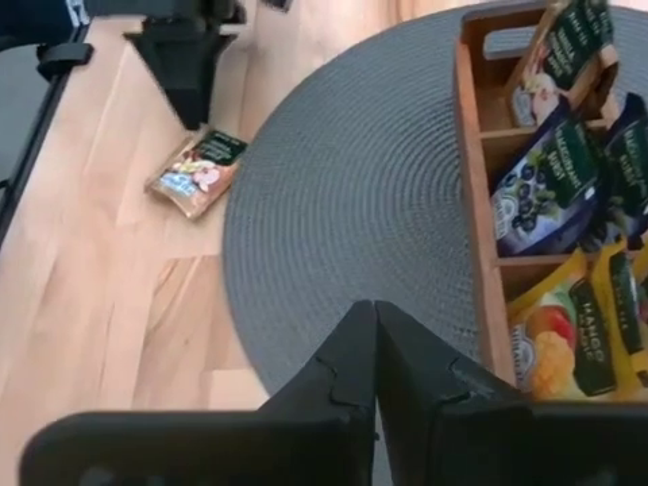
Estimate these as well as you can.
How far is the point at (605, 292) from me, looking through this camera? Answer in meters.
0.168
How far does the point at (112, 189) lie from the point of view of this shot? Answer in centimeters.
35.6
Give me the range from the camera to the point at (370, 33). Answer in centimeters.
37.2
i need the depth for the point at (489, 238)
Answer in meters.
0.210
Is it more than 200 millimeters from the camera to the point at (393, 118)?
yes
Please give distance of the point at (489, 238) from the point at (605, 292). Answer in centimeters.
5.7
